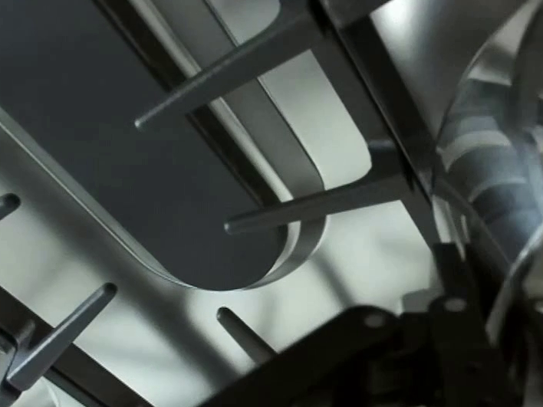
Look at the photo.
The camera sees the surface at [214, 21] at a depth of 26.7 cm.
Comparing the surface at [405, 146] and the surface at [222, 265], the smaller distance from the camera belongs to the surface at [405, 146].
In camera coordinates, the surface at [170, 219] has a depth of 29.1 cm.
The Euclidean distance from the surface at [170, 219] to the surface at [214, 21] measures 9.7 cm.
Measured in 3D, the distance from the surface at [372, 31] to the surface at [386, 116] is 3.7 cm.
